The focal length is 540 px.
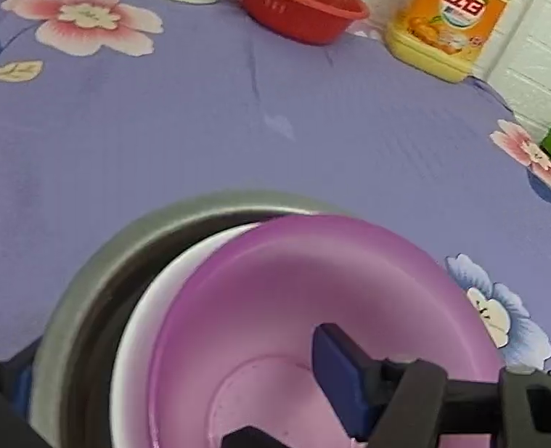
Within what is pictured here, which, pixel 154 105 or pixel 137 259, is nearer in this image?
pixel 137 259

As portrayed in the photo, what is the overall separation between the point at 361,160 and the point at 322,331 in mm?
346

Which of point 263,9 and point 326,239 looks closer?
point 326,239

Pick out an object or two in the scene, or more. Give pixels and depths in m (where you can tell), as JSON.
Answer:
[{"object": "purple bowl", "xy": [308, 279], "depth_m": 0.152}, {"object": "white bowl", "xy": [132, 351]}, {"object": "red basket", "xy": [303, 7], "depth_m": 0.595}, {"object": "steel bowl", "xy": [89, 293], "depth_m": 0.124}]

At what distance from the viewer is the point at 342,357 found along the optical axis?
129 mm

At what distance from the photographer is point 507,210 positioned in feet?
1.724

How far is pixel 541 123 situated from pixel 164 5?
807mm

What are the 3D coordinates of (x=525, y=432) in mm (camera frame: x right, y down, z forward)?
(40, 33, 75)

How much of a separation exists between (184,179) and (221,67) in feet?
0.617

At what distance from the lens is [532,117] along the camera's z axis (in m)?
0.997

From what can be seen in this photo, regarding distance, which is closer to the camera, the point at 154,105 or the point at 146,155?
the point at 146,155

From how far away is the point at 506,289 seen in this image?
0.419 m

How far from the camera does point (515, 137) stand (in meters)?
0.716

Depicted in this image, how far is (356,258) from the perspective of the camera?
0.496ft

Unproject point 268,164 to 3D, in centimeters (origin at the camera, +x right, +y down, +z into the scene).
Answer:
(-0.5, -4.5, 40.9)

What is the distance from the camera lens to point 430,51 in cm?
74.1

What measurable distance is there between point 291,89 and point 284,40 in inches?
5.24

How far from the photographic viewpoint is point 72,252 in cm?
27.2
